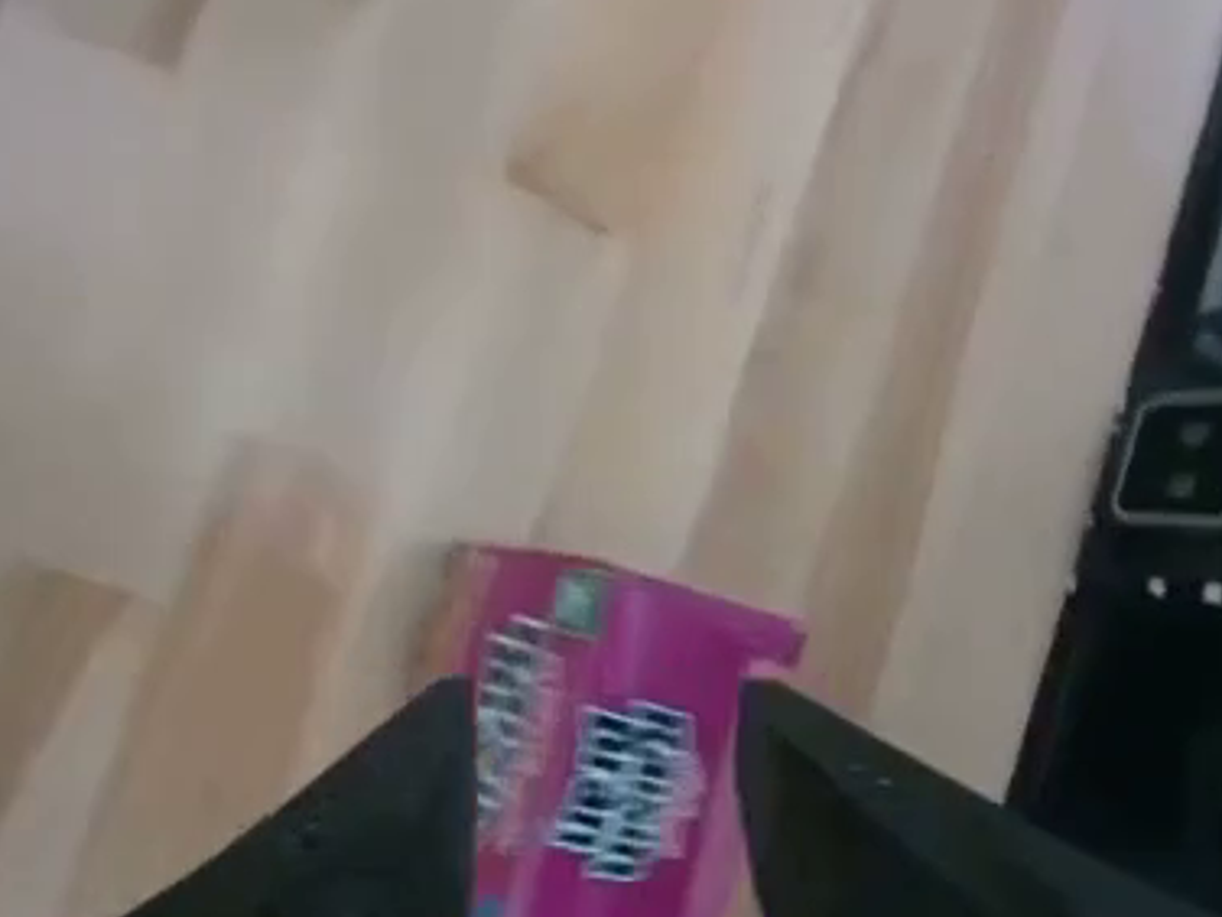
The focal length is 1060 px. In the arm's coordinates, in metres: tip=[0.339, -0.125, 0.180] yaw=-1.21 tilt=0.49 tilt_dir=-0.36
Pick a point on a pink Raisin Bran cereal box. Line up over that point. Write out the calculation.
Pink Raisin Bran cereal box: at (609, 658)
Spot straight below the gripper: (329, 620)
Error right in the picture ≈ 0.028 m
Error up in the picture ≈ -0.001 m
Picture right, in the arm's axes = (cos(yaw), sin(yaw)) = (cos(-1.21), sin(-1.21)) = (0.353, -0.936)
Picture up, in the arm's axes = (-sin(yaw), cos(yaw)) = (0.936, 0.353)
Move = error right × picture right + error up × picture up = 0.028 × (0.353, -0.936) + (-0.001) × (0.936, 0.353) = (0.009, -0.027) m
New position = tip + move = (0.339, -0.125) + (0.009, -0.027) = (0.348, -0.152) m
Length of the move = √(0.009² + (-0.027)²) = 0.028 m
Lined up to begin with (within 0.02 m)? 0.028 ≥ 0.02, so no
